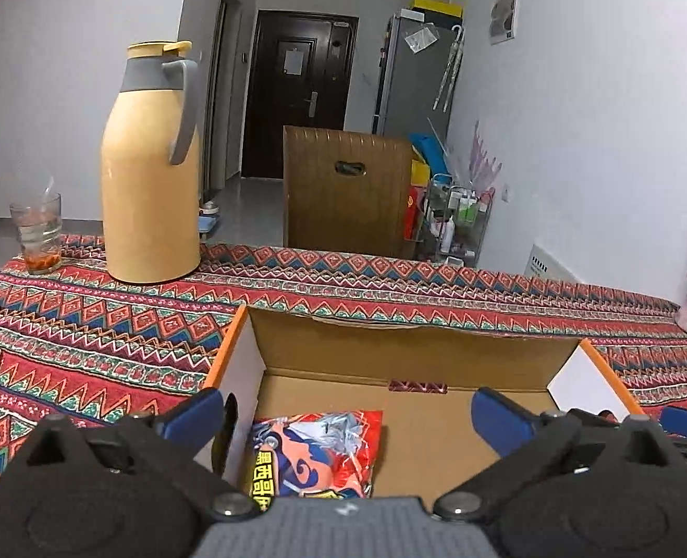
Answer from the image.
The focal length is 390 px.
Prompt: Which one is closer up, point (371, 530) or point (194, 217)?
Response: point (371, 530)

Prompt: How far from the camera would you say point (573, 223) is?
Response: 1.26 m

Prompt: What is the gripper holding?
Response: Nothing

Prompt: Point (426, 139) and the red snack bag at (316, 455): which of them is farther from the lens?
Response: point (426, 139)

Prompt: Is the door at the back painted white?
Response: No, it's dark brown or black.

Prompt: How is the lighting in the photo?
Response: The room is evenly lit and fairly bright, with the background a little soft.

